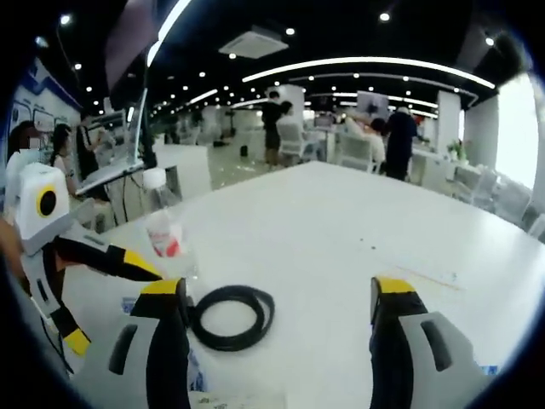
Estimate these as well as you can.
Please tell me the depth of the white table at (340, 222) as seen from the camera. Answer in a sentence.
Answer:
The white table at (340, 222) has a depth from the camera of 40.4 centimetres.
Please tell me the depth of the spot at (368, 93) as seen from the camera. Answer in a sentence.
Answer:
The spot at (368, 93) has a depth from the camera of 235.3 centimetres.
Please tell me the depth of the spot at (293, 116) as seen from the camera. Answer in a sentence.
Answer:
The spot at (293, 116) has a depth from the camera of 255.4 centimetres.
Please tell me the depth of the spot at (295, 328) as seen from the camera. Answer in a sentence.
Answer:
The spot at (295, 328) has a depth from the camera of 17.9 centimetres.
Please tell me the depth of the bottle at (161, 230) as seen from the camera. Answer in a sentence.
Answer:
The bottle at (161, 230) has a depth from the camera of 18.9 centimetres.
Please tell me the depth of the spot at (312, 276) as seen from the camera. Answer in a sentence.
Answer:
The spot at (312, 276) has a depth from the camera of 26.1 centimetres.
